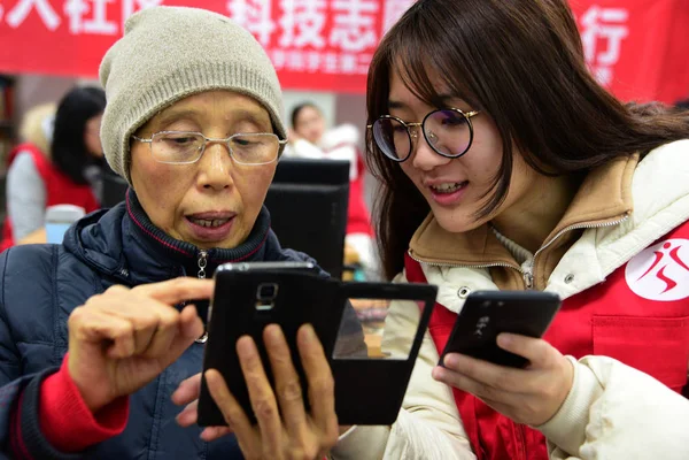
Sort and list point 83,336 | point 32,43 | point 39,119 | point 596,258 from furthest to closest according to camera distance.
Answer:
point 39,119 > point 32,43 > point 596,258 > point 83,336

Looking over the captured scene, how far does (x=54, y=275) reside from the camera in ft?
4.24

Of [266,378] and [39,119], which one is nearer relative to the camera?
[266,378]

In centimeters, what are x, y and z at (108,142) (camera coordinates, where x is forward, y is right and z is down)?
(139, -48, -18)

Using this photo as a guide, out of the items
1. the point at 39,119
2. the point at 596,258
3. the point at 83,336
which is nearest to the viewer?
the point at 83,336

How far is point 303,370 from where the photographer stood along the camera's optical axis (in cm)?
101

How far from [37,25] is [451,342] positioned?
305cm

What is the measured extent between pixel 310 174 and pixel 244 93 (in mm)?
788

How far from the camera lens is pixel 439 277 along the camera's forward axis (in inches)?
64.8

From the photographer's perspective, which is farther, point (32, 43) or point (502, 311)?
point (32, 43)

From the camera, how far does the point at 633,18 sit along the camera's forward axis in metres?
3.84

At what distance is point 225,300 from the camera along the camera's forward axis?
35.8 inches

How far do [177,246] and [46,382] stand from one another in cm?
37

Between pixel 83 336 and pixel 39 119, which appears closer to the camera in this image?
pixel 83 336

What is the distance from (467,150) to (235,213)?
0.53 metres

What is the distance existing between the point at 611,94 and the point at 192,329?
1192 millimetres

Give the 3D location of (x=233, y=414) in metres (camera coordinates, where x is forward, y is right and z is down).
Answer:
(1.00, -0.16, 0.27)

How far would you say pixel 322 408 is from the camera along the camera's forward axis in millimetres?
1038

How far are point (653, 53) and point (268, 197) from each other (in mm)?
2798

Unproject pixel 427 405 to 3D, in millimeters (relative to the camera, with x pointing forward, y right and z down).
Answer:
(1569, 191, 401)

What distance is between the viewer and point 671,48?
3.83m

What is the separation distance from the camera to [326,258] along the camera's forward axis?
215 centimetres

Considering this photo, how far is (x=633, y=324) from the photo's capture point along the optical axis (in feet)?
4.77
